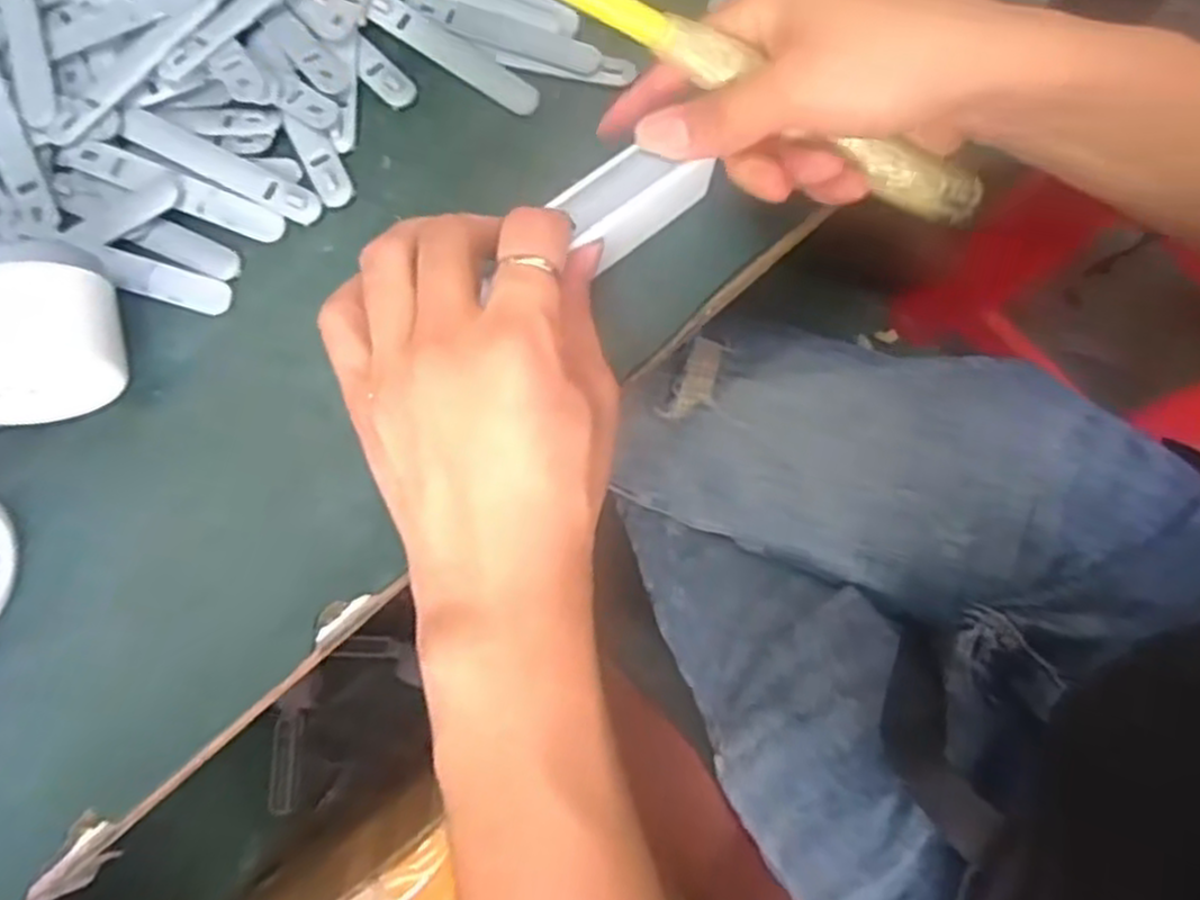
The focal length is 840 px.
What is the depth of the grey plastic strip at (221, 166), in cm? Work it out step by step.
Edges: (123, 120), (320, 215)
Physical span: about 9.6 cm
Span in pixels = sqrt((320 - 123)^2 + (215 - 120)^2) = 219 px
Depth = focal length * physical span / span in pixels = 840 * 9.6 / 219 = 36.8 cm
